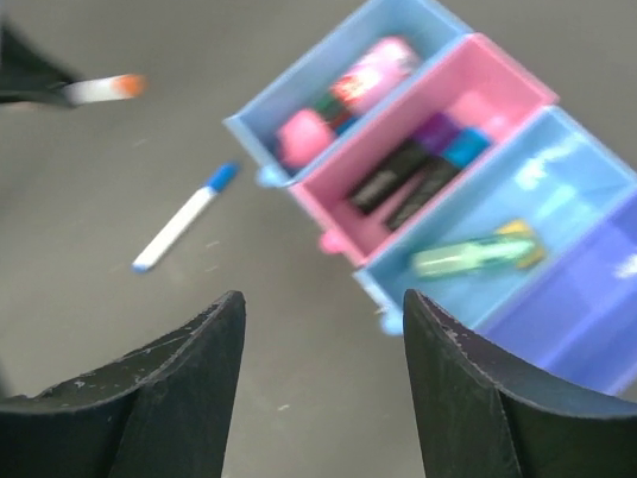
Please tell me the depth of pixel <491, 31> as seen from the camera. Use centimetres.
around 39.2 cm
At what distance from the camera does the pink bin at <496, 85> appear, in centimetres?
around 33.7 cm
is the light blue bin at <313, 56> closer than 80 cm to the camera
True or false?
true
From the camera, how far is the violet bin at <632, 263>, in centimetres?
around 32.5 cm
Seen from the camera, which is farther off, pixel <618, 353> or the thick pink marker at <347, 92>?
the thick pink marker at <347, 92>
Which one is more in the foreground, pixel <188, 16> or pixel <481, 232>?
pixel <481, 232>
